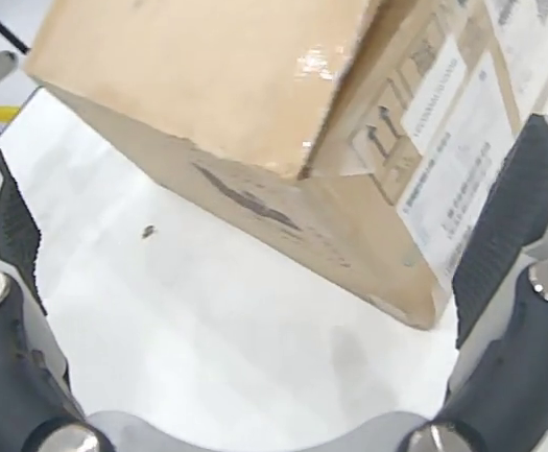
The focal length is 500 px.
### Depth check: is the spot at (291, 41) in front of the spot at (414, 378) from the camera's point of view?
Yes.

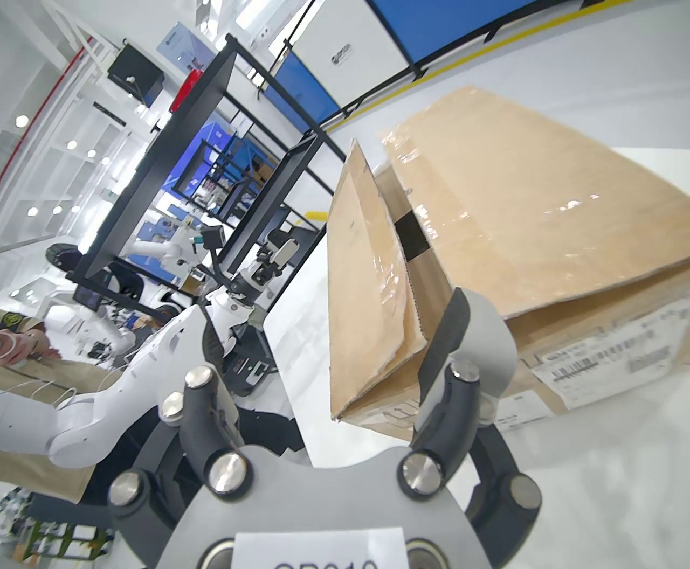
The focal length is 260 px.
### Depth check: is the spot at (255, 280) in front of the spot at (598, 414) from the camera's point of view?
No.

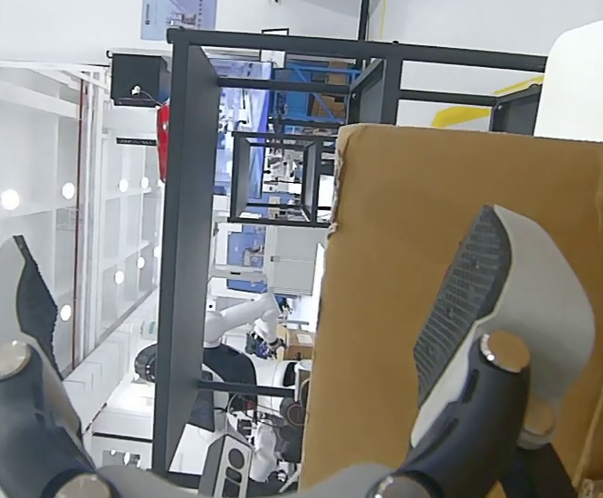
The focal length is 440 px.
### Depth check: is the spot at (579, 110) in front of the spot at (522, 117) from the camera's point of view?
Yes.

